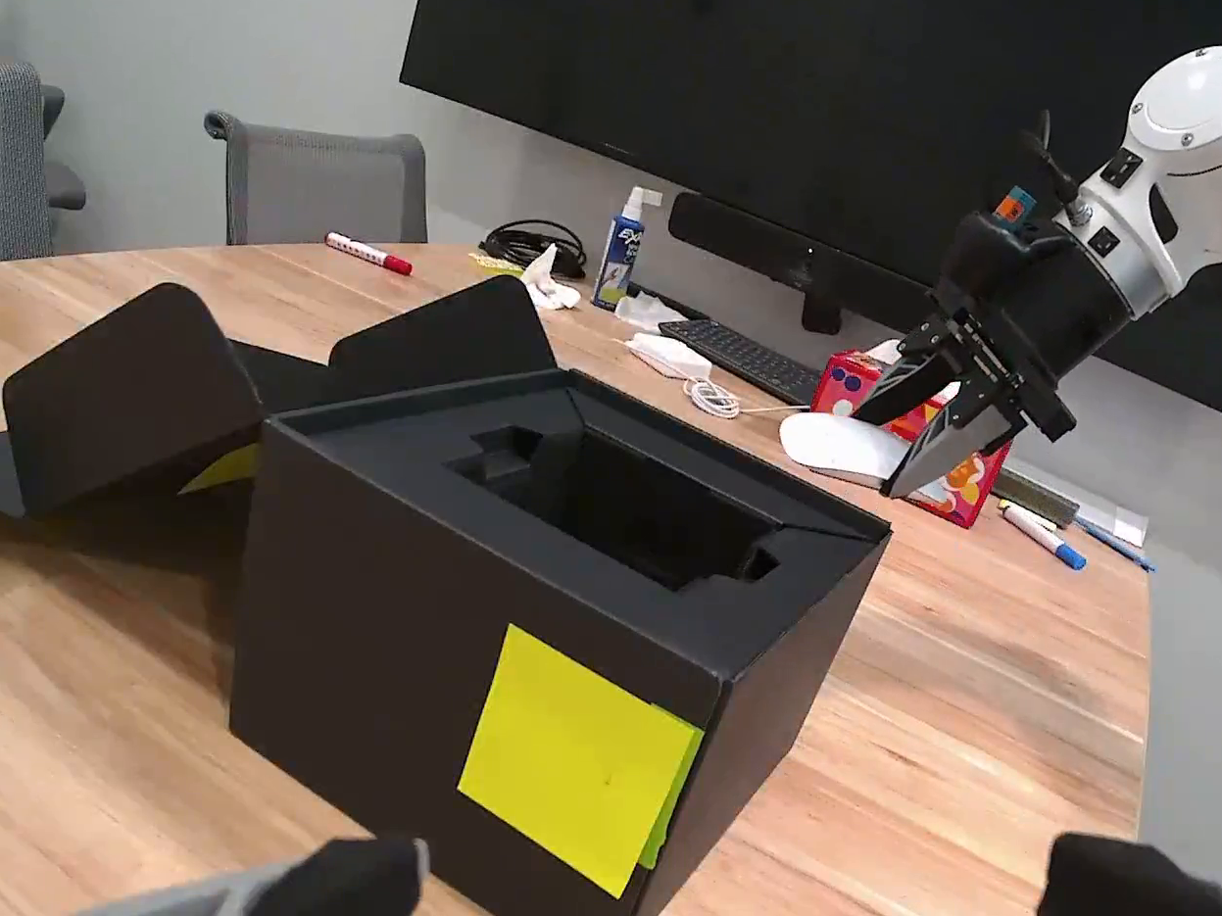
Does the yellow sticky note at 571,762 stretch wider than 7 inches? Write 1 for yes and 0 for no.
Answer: 0
